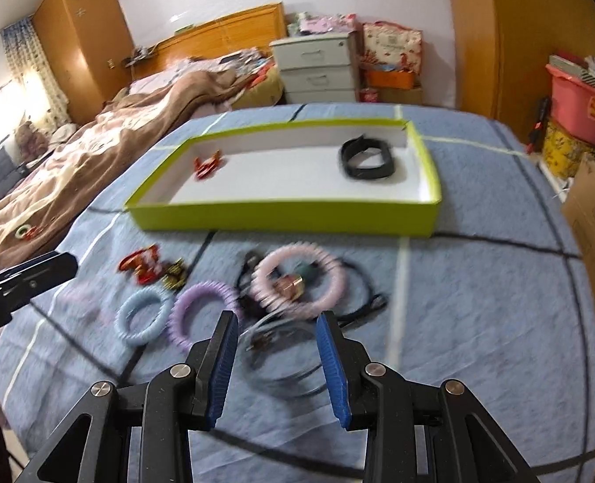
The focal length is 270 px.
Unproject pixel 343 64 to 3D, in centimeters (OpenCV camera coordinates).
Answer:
(23.9, -86.1, 110.2)

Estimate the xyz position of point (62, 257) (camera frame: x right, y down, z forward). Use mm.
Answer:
(-152, 9, 127)

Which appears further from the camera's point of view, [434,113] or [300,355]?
[434,113]

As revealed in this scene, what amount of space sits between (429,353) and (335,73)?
137.0 cm

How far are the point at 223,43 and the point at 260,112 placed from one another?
1613 mm

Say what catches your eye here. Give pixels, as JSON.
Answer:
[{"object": "purple coil hair tie", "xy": [203, 313]}, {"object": "pink coil hair tie", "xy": [299, 279]}, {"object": "pale blue coil hair tie", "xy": [143, 313]}, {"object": "clear bangle", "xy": [286, 361]}]

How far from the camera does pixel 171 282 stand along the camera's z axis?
0.189 m

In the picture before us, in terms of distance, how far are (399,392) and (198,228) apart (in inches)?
8.12

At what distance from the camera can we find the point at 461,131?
29.5 centimetres

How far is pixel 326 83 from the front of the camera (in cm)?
120.9

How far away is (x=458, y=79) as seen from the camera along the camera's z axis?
3.923 feet

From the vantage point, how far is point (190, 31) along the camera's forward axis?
1439 millimetres

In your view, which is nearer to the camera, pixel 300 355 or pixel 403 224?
pixel 300 355

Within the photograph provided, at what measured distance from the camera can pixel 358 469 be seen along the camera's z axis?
0.302 ft

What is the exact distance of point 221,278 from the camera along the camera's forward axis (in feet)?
0.617

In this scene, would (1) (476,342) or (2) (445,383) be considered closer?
(2) (445,383)

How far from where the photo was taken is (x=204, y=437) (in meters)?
0.110

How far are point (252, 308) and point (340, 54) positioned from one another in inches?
52.25
